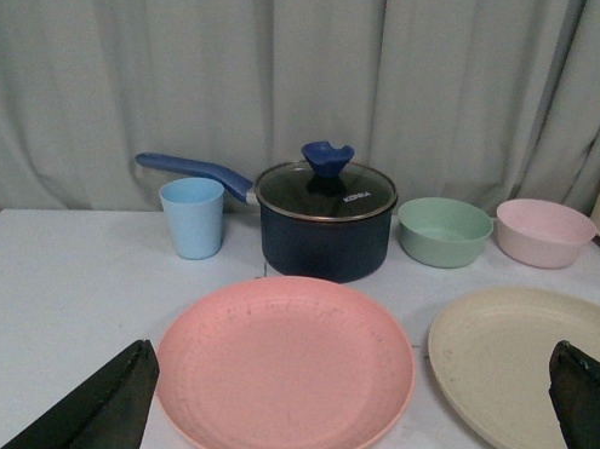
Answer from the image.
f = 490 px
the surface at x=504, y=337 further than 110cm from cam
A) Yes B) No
B)
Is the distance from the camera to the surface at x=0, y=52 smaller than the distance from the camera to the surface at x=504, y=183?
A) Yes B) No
A)
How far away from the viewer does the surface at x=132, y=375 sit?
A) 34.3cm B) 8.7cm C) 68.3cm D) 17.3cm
B)
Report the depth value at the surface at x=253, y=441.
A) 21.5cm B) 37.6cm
B)
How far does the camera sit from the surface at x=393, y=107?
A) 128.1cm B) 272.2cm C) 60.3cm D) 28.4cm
C)
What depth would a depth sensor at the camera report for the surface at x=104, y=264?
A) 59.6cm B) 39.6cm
A)
